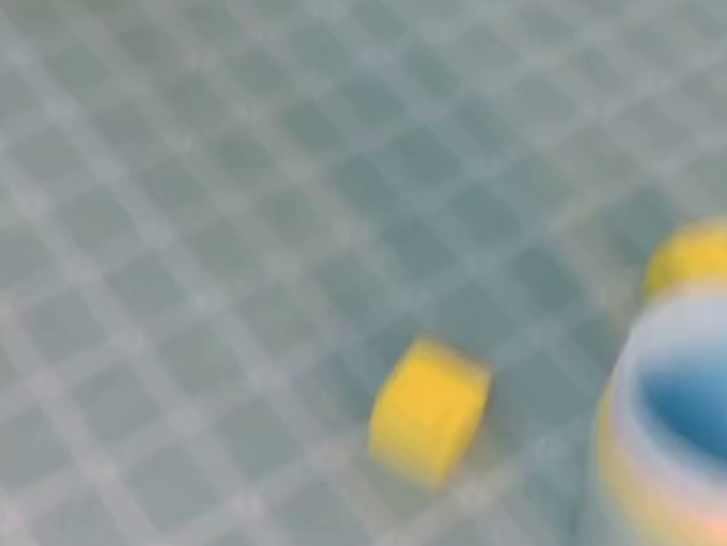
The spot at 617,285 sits 557 millimetres from the camera.
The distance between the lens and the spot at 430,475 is 490 millimetres.
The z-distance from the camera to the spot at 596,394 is 521 millimetres.
